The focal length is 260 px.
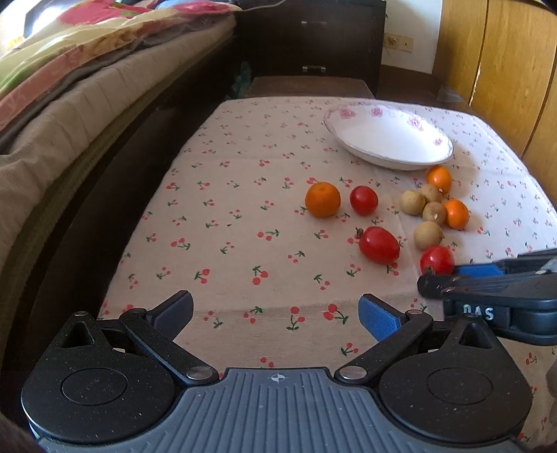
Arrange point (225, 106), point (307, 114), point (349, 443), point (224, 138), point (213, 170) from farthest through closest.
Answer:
1. point (225, 106)
2. point (307, 114)
3. point (224, 138)
4. point (213, 170)
5. point (349, 443)

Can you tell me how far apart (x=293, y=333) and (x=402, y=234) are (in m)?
0.141

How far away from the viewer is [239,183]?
0.281 metres

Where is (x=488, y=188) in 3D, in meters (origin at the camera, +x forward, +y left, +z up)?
(0.271, -0.296, 0.066)

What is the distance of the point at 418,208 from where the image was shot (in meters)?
0.233

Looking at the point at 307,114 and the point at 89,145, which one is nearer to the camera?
the point at 89,145

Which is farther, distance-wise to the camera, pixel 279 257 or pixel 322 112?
pixel 322 112

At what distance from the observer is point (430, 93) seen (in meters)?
1.150

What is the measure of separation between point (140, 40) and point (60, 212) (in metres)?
0.293

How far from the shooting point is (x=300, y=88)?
501 mm

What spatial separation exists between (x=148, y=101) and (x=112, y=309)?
1.018ft

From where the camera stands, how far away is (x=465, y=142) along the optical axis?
1.142 ft

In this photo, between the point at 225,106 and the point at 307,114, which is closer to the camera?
the point at 307,114

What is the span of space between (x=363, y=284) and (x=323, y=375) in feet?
0.494

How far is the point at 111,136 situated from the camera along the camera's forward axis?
257 millimetres

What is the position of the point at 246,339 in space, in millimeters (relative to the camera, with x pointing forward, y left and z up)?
(173, 22, -73)

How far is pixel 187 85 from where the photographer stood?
0.415 meters

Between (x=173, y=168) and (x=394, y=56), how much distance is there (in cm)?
141.2

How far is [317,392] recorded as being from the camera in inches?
2.12

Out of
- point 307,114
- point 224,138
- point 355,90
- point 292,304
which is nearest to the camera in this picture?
point 292,304

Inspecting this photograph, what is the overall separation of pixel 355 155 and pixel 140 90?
308 mm

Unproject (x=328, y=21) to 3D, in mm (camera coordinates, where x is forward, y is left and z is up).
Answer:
(712, -190, 797)

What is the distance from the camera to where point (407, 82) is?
1.149 metres
